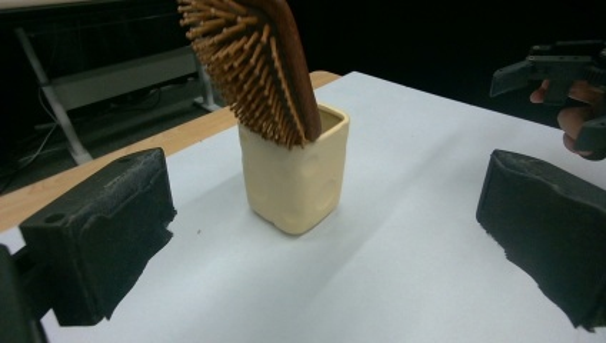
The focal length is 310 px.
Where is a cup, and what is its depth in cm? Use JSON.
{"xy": [296, 177], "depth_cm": 26.3}
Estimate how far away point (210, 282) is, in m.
0.273
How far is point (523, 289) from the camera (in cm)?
27.2
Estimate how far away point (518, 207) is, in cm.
7.3
